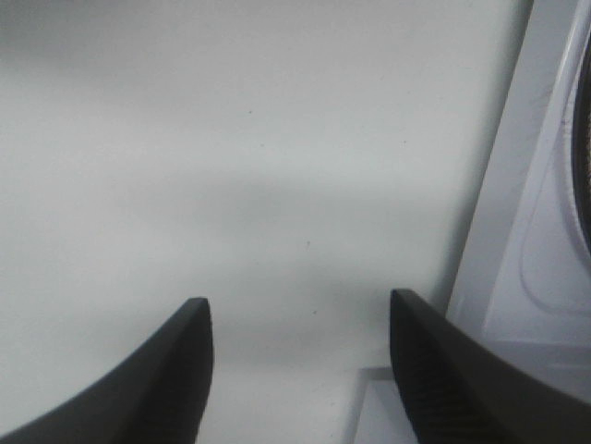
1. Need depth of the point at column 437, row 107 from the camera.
Somewhere near 9.0 inches.
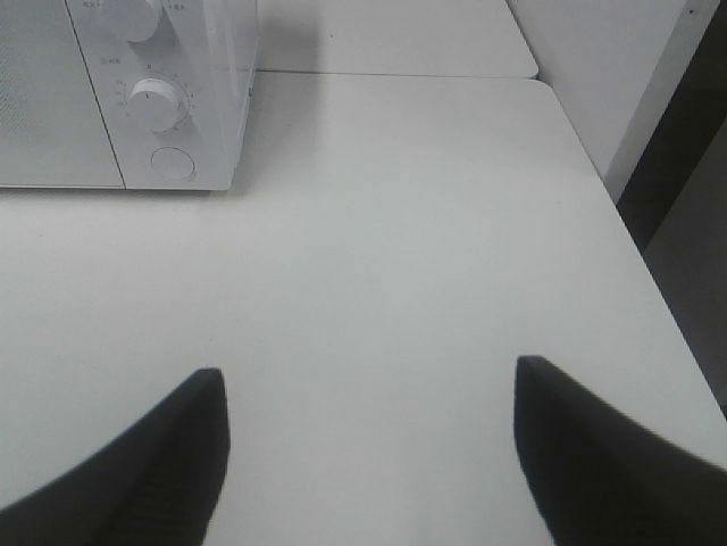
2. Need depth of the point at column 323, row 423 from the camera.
Somewhere near 14.9 inches.
